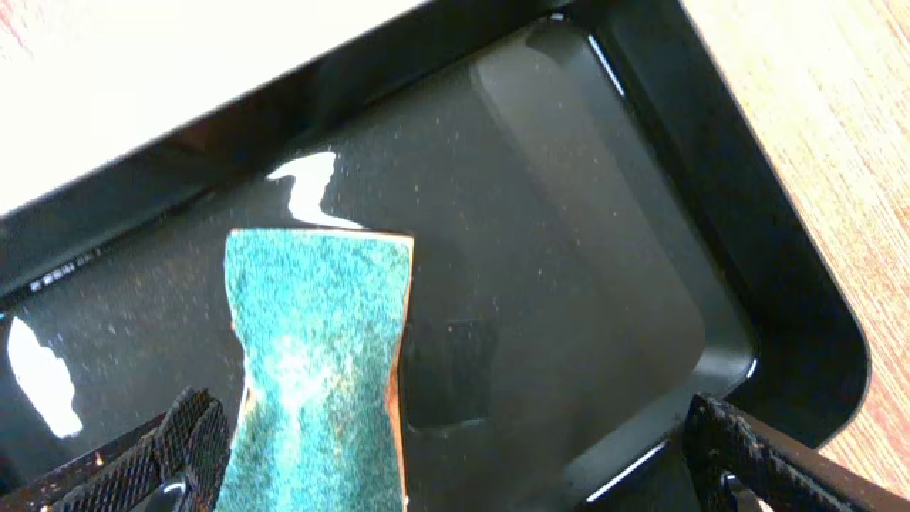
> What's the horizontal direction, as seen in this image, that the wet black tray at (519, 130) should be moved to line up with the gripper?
Left
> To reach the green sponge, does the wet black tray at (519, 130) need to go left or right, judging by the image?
Left
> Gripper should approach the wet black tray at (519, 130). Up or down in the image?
Up
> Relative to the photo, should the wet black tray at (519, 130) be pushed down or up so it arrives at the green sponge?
Down
